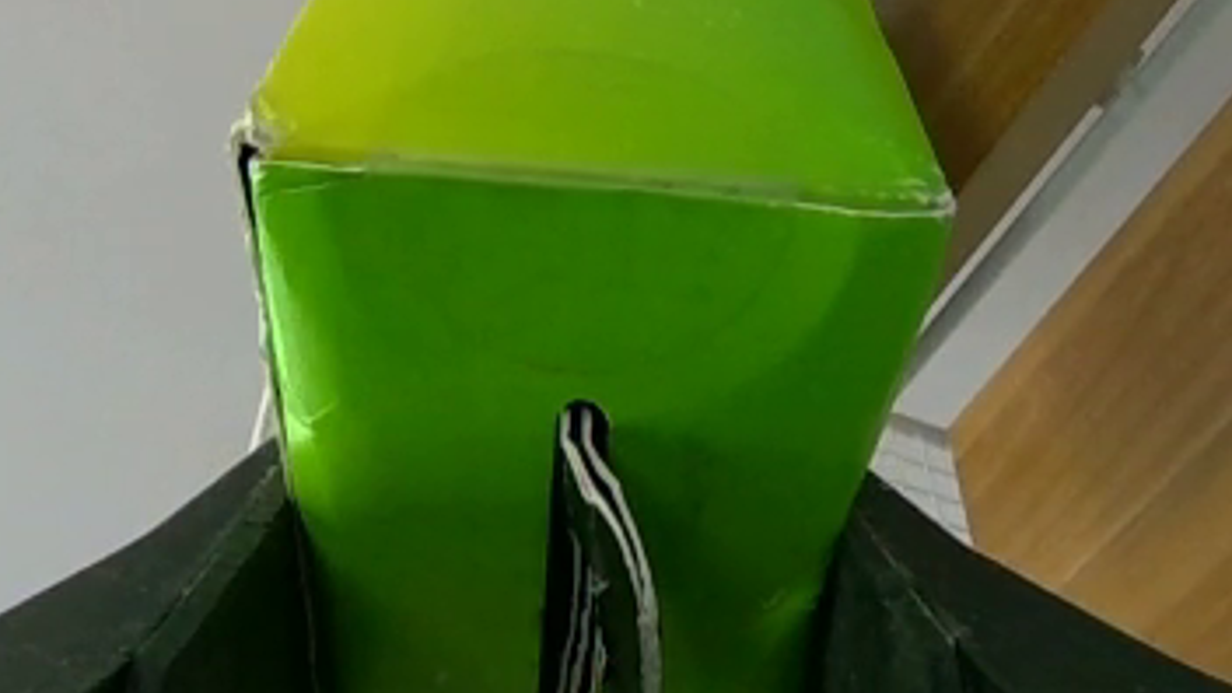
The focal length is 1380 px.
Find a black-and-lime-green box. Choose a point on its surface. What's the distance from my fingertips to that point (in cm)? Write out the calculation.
Where the fingertips would meet: at (532, 442), depth ≈ 14.9 cm
Black-and-lime-green box: at (586, 141), depth ≈ 9.5 cm
Forward = object depth − fingertip depth = 9.5 − 14.9 = -5.4 cm
Right of the fingertips ≈ 0.5 cm
Down from the fingertips ≈ -2.7 cm
Straight-line distance = √(forward² + right² + down²) = √((-5.4)² + 0.5² + (-2.7)²) = 6.1 cm
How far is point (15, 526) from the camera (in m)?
0.645
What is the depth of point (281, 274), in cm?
9.9
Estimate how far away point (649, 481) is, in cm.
10.6
